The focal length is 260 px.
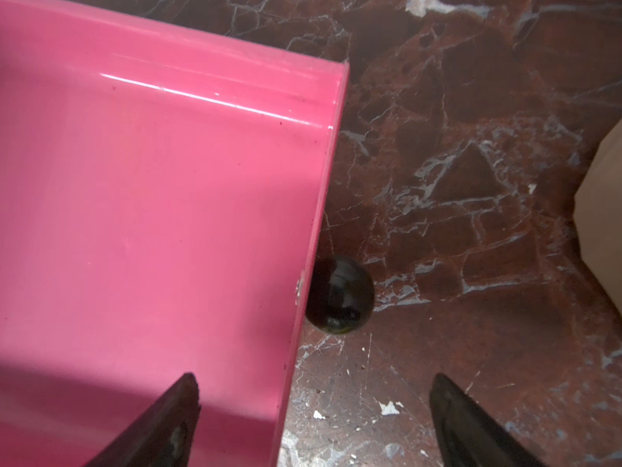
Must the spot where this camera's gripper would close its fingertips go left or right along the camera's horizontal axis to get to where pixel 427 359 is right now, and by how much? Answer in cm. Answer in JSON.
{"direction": "right", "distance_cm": 7.7}

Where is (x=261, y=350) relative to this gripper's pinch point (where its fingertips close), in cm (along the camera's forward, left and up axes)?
(2.7, 2.4, 0.0)

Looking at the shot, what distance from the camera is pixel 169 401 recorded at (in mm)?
79

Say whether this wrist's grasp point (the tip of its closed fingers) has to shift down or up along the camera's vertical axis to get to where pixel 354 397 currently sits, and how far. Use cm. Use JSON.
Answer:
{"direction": "down", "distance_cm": 5.5}

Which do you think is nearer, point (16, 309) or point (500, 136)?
point (16, 309)

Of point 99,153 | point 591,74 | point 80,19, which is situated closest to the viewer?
point 80,19

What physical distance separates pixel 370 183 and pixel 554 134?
0.123 m

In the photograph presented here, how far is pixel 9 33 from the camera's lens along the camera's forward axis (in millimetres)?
121

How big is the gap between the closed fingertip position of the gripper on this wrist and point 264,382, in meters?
0.036

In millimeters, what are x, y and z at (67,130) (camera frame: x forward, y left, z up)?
(130, 121, 47)

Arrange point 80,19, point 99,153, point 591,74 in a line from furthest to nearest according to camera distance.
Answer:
1. point 591,74
2. point 99,153
3. point 80,19

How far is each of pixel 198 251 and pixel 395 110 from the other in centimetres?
17.7

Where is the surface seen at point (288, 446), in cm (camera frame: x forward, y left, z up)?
(18.9, 1.7, -14.4)

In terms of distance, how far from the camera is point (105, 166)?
13.0 cm

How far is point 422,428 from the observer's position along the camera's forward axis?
16.8 centimetres

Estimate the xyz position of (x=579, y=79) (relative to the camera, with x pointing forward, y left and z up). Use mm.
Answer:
(176, -181, 96)

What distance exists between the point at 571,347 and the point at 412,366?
0.091 m

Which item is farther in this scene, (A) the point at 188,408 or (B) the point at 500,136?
(B) the point at 500,136

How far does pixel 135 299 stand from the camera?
0.404ft

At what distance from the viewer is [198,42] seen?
0.109 metres

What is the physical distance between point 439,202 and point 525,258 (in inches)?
2.42

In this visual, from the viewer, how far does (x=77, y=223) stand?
0.126 metres

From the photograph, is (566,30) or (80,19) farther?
(566,30)

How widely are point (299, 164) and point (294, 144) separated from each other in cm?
1.0

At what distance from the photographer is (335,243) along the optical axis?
205mm

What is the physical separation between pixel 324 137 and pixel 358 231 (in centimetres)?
8.5

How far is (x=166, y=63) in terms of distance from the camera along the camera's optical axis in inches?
4.82
